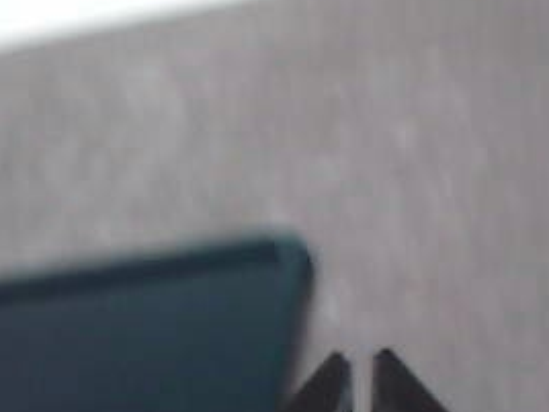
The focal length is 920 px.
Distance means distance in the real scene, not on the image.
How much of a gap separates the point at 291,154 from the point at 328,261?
0.366ft

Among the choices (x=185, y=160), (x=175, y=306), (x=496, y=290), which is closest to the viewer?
(x=496, y=290)

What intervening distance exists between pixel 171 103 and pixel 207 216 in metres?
0.16

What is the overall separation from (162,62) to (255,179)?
0.23m

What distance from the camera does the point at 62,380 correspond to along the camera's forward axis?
0.40m

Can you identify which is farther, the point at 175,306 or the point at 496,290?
the point at 175,306

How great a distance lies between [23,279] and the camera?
18.93 inches

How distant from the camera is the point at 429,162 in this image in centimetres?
47.0

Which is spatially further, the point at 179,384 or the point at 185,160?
the point at 185,160

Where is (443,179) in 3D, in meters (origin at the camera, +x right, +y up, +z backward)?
(0.084, 0.013, -0.453)

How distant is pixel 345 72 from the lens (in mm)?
595

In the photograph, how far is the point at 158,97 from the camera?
2.106ft

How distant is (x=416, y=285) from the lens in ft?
1.27

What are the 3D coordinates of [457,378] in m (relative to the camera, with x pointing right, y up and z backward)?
(0.067, -0.063, -0.337)

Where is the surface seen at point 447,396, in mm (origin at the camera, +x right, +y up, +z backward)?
(62, -68, -331)

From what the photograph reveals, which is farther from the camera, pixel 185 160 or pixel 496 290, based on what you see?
pixel 185 160

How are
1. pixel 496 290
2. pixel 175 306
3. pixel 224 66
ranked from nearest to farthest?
pixel 496 290, pixel 175 306, pixel 224 66

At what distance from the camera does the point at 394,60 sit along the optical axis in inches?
23.23

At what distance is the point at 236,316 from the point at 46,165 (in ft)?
0.80

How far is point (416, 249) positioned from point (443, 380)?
0.09m

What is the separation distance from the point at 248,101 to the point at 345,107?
0.08 metres

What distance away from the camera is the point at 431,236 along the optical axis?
0.42 metres

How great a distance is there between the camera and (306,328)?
38.6 cm
